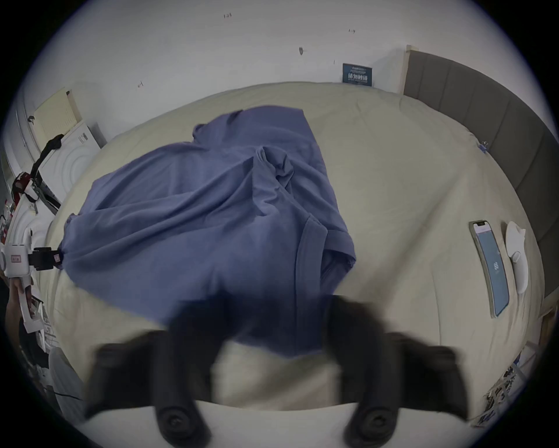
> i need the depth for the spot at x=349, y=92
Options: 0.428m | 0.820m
0.428m
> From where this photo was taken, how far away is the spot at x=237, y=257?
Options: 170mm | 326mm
170mm
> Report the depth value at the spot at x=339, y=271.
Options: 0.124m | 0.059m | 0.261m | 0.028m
0.124m
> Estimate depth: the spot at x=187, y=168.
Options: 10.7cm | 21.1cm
21.1cm
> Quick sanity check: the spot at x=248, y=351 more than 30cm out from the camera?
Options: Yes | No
No
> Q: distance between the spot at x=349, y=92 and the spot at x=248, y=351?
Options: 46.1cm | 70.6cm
70.6cm
